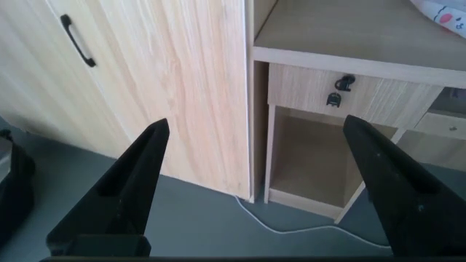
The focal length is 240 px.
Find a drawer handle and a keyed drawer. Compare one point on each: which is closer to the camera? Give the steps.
Drawer handle: pixel (65, 19), depth ≈ 49.9 cm
Keyed drawer: pixel (390, 102), depth ≈ 43.0 cm
Compare the depths: 43.0 < 49.9
Closer to the camera: keyed drawer
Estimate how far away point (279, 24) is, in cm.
45.9
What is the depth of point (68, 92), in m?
0.750
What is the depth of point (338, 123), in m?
0.988
